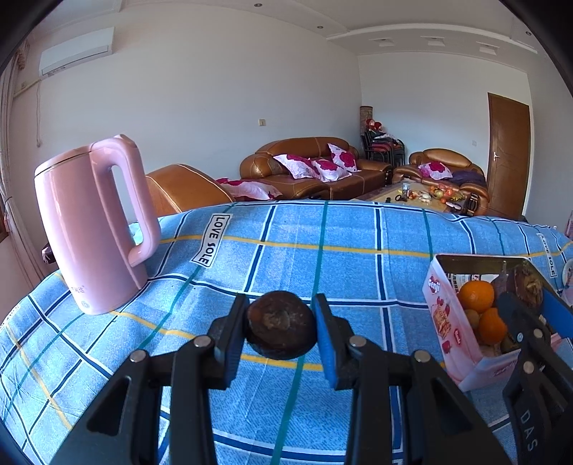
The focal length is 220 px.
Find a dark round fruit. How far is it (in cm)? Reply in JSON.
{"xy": [281, 325], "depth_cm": 9.7}
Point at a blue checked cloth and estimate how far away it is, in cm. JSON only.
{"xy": [365, 254], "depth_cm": 26.9}
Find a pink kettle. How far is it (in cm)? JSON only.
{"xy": [98, 257], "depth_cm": 20.5}
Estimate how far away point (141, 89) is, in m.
1.37
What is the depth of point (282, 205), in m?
0.33
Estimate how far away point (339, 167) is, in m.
2.45
